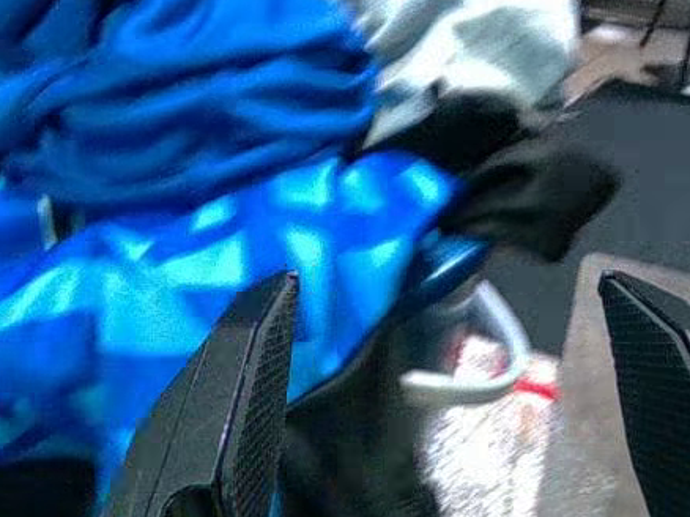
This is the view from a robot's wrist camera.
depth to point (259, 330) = 0.090 m
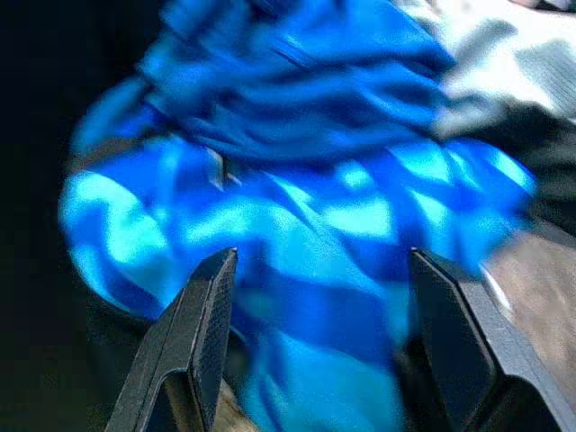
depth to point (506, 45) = 0.207 m
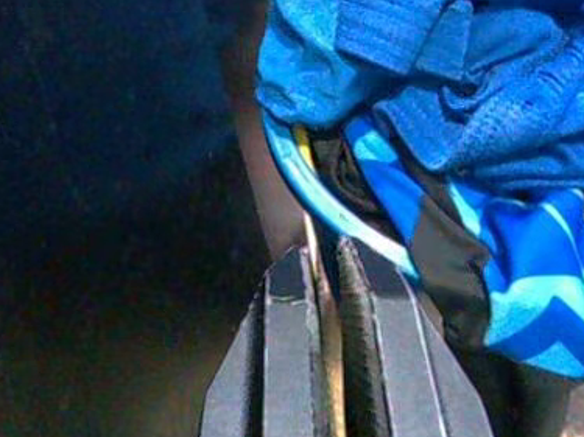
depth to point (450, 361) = 0.081 m
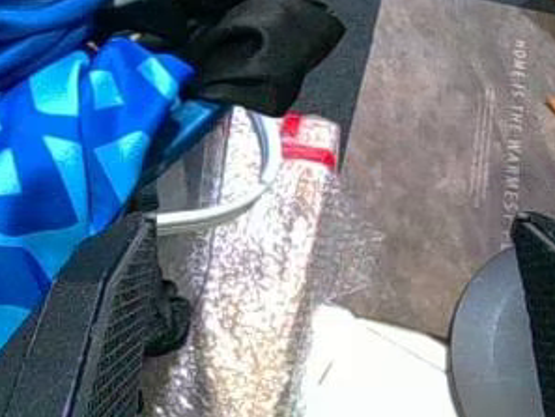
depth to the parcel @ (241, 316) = 0.622 m
